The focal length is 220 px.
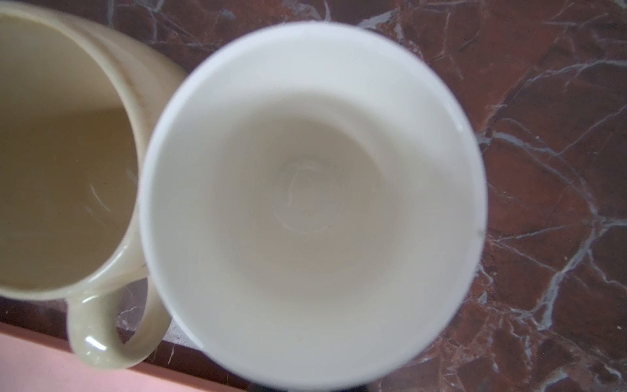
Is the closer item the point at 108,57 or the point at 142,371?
the point at 108,57

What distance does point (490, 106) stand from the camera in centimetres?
14.8

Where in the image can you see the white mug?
(312, 203)

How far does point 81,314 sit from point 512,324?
0.256 metres

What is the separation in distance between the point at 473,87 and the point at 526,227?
0.324 ft

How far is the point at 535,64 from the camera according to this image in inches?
5.69

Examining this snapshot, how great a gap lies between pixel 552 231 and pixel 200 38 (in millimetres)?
274

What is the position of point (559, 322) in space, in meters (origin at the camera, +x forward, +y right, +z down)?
(0.161, 0.186, 0.085)

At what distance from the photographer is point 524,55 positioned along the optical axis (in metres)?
0.144

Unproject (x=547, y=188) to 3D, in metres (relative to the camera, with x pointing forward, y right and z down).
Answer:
(0.152, 0.167, -0.006)

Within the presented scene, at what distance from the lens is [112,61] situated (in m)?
0.066

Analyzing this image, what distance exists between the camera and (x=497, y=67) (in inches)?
5.72

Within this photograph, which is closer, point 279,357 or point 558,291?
point 279,357

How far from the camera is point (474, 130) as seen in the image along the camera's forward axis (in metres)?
0.150

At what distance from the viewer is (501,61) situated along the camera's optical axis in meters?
0.145

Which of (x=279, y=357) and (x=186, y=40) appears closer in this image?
(x=279, y=357)

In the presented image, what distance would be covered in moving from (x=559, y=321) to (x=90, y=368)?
355 millimetres

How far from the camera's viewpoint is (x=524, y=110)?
0.148 metres
